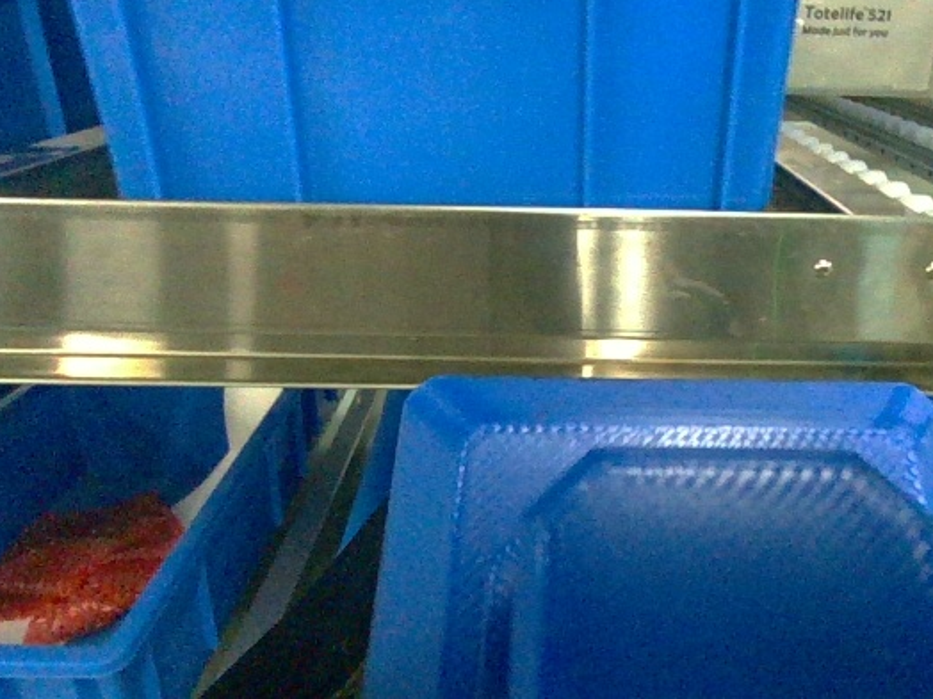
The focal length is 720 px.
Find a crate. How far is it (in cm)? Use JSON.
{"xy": [387, 24], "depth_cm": 30.5}
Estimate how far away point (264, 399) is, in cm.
91.1
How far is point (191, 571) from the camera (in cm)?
64.7
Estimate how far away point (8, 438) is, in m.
0.843
